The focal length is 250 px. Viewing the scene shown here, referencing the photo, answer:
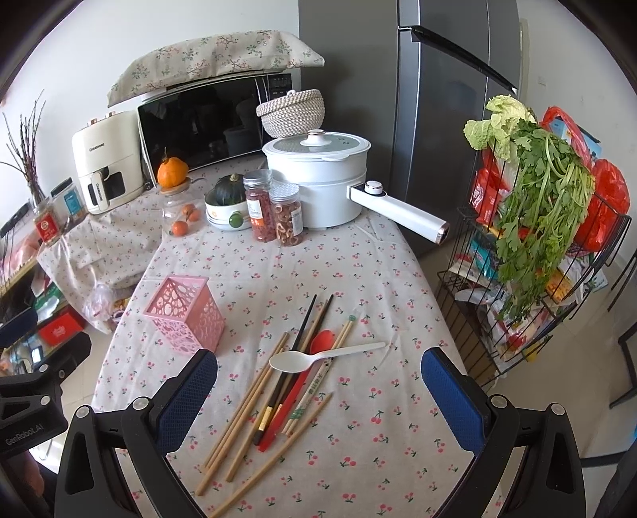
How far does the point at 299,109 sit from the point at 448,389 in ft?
1.914

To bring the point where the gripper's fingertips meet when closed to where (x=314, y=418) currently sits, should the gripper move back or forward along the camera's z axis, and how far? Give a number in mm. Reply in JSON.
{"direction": "forward", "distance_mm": 135}

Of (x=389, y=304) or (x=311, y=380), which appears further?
(x=389, y=304)

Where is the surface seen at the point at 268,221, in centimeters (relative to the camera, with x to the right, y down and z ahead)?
(-10.8, -12.2, 48.9)

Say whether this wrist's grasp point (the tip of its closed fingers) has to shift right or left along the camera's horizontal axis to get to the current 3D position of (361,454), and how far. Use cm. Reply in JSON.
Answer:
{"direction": "right", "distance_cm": 4.5}

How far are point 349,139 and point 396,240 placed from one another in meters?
0.260

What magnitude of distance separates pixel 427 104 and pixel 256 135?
1.616 feet

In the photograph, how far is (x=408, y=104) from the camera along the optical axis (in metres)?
0.474

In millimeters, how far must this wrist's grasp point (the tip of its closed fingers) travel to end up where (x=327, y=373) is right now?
202

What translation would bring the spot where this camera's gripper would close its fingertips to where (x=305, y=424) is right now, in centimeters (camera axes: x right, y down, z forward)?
(-2.0, 13.5, 12.7)

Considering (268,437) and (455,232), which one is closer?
(268,437)

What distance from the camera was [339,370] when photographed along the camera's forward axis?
31.3cm

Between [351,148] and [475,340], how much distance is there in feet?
1.617

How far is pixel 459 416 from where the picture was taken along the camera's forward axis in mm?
68

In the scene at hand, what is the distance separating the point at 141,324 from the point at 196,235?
0.266 meters

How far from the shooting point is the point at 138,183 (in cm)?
56.5

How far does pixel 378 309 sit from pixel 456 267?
26.4cm

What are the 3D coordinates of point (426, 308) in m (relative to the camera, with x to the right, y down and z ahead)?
(0.174, 0.045, 0.377)

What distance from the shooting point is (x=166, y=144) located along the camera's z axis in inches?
19.25

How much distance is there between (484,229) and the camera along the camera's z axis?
381mm

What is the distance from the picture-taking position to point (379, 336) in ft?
1.142

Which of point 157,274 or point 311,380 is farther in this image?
point 157,274

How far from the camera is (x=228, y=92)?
0.487 metres

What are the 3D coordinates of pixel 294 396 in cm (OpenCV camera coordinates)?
(-3.3, 14.3, 28.0)

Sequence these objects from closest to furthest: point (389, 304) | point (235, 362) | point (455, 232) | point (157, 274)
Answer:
point (235, 362) → point (389, 304) → point (157, 274) → point (455, 232)

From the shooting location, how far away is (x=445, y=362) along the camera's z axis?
8.8 centimetres

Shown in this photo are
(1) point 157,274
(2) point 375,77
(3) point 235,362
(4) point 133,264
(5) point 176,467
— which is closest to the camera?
(5) point 176,467
